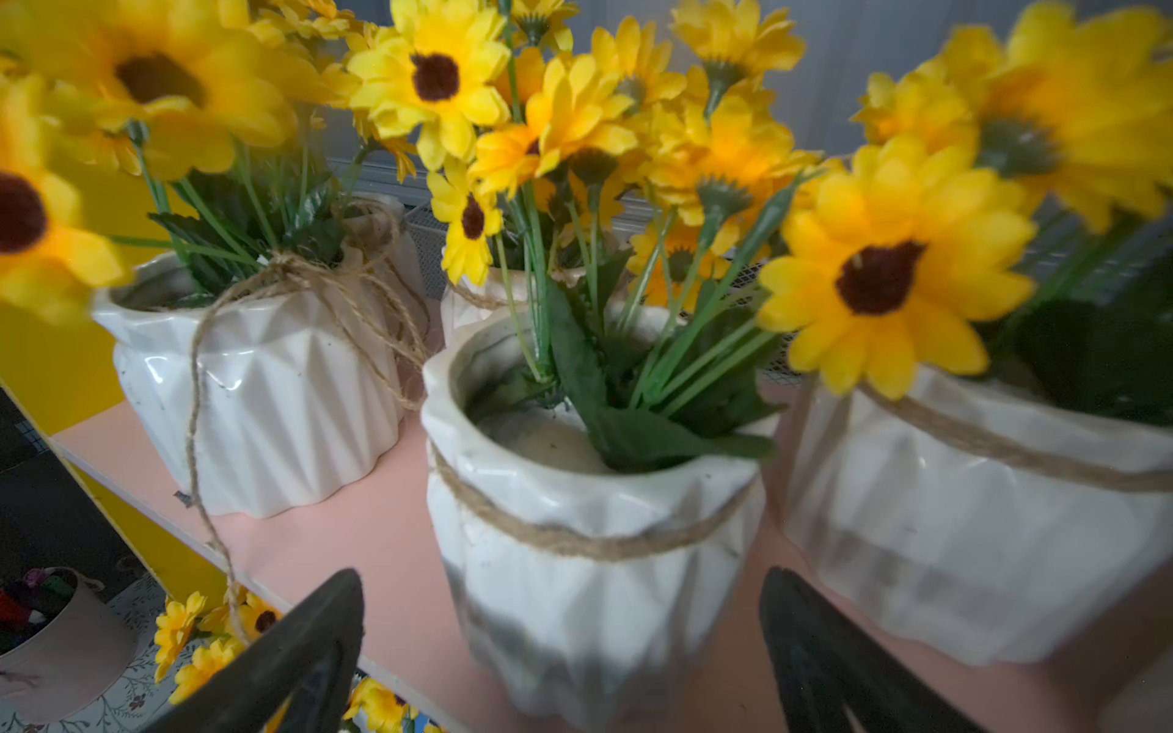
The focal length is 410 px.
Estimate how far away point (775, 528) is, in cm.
16.6
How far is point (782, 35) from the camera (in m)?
0.114
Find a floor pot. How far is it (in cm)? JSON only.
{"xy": [592, 561], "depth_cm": 7.9}
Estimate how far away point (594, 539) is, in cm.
7.9
